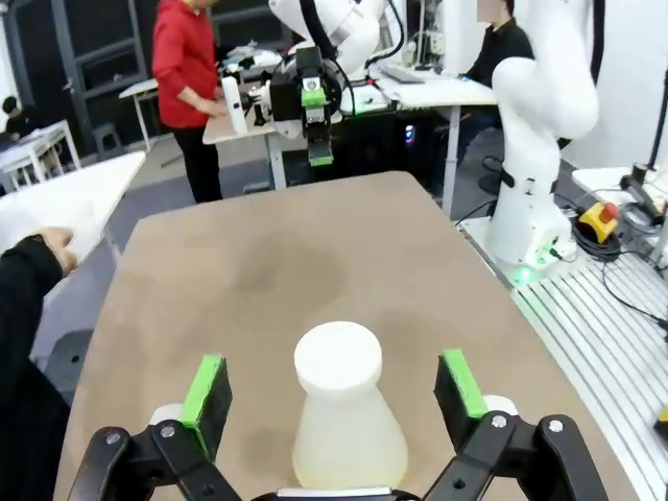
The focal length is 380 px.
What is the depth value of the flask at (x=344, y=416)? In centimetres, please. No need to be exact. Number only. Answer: 21
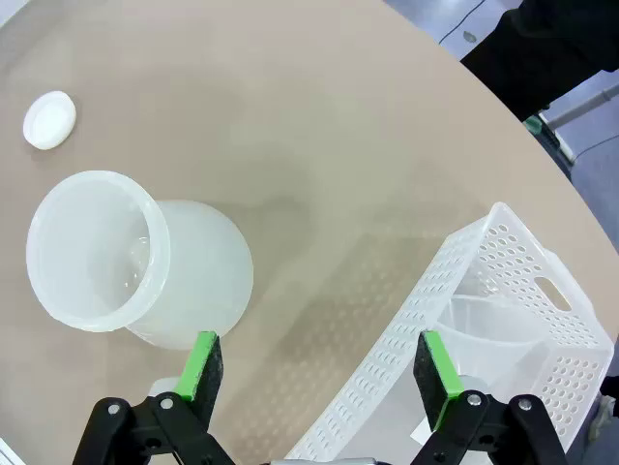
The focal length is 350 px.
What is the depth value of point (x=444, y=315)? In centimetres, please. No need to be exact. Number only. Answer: 28
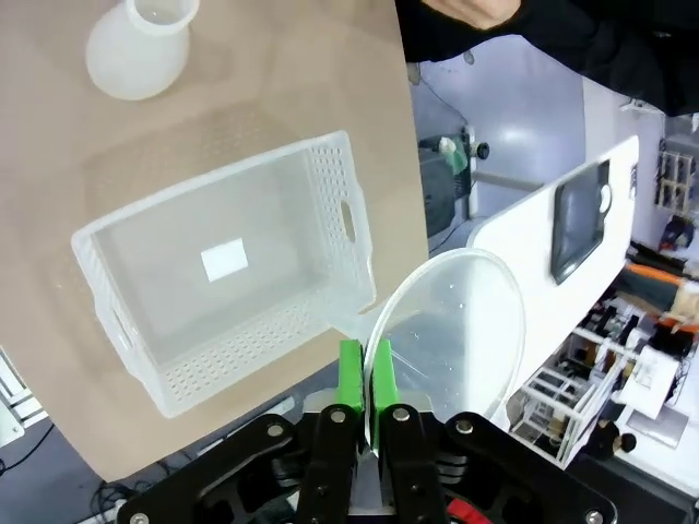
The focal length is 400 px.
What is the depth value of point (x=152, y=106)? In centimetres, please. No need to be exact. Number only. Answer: 34
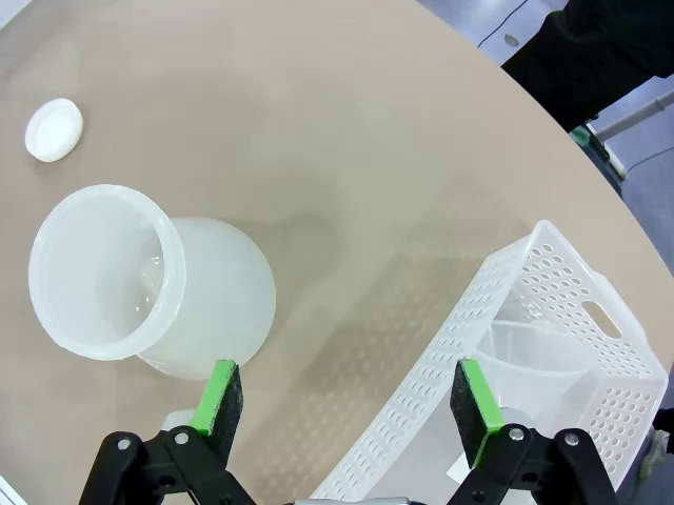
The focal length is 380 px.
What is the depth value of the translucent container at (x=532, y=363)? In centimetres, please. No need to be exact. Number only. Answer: 29
